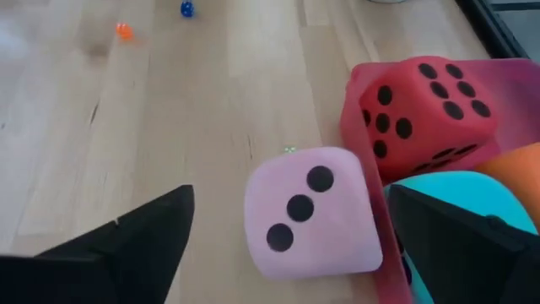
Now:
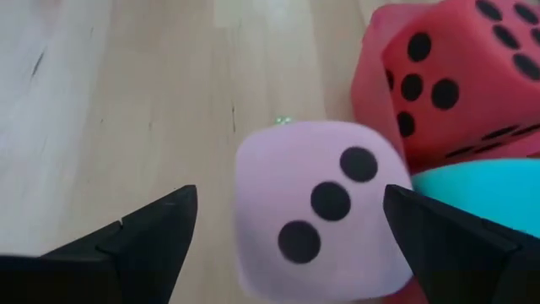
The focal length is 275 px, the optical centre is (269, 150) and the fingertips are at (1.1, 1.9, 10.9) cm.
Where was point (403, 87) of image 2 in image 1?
[377, 122]
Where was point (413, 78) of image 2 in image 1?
[382, 117]
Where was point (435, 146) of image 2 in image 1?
[402, 164]
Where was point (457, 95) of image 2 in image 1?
[411, 129]
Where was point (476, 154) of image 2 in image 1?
[433, 168]
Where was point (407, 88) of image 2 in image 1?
[379, 123]
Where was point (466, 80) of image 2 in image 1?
[415, 119]
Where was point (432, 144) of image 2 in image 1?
[400, 163]
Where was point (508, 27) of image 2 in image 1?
[441, 82]
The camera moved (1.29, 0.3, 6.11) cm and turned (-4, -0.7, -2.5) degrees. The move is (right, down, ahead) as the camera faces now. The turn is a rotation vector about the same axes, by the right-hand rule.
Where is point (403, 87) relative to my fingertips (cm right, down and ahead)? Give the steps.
Same point in image 1: (377, 122)
Lens distortion: small
Corrected for the turn = (377, 122) rotated by (4, 0.7, 2.5) degrees = (383, 107)
Shift in x = 383 - 403 = -20 px
Pixels from centre = 383 - 269 = 114 px
Depth = (focal length * move right - pixels from centre * move ahead) / shift = (275 * 1.29 - 114 * 6.11) / (-20) = (354.75 - 696.54) / (-20) = -341.79 / (-20) = 17.1 cm
Right of the camera: about 8.5 cm
Down from the camera: about -3.9 cm
From the fingertips = (right, down, depth) - fingertips = (8.5, -3.9, 17.1) - (1.1, 1.9, 10.9) = (7.4, -5.8, 6.2) cm
Is that point where the fingertips would close? no
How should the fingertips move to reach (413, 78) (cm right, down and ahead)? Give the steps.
Same point in image 1: (382, 117)
Lens distortion: small
Corrected for the turn = (382, 117) rotated by (4, 0.7, 2.5) degrees = (389, 102)
Shift in x = 389 - 413 = -24 px
Pixels from centre = 389 - 269 = 120 px
Depth = (focal length * move right - pixels from centre * move ahead) / shift = (275 * 1.29 - 120 * 6.11) / (-24) = (354.75 - 733.2) / (-24) = -378.45 / (-24) = 15.8 cm
Right of the camera = (x - centre x) * depth / focal length = (413 - 269) * 15.8 / 275 = 8.3 cm
Down from the camera = (y - centre y) * depth / focal length = (78 - 150) * 15.8 / 275 = -4.1 cm
From the fingertips = (right, down, depth) - fingertips = (8.3, -4.1, 15.8) - (1.1, 1.9, 10.9) = (7.2, -6.0, 4.9) cm
Is that point where the fingertips would close? no
